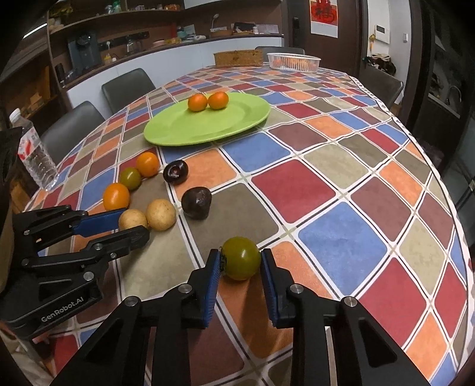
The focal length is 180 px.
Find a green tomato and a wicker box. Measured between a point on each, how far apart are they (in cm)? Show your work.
Green tomato: pixel (240, 257), depth: about 10.9 cm
Wicker box: pixel (237, 58), depth: about 73.2 cm
Gap across the image: about 79.6 cm
Depth gap = 73.2 - 10.9 = 62.3 cm
Straight-line distance = sqrt(gap across the image^2 + depth gap^2) = sqrt(79.6^2 + 62.3^2) = 101.1 cm
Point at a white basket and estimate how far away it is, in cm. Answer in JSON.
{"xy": [293, 61], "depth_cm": 60.4}
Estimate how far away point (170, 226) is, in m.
0.15
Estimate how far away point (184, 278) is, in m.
0.13
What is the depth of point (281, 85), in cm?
43.9
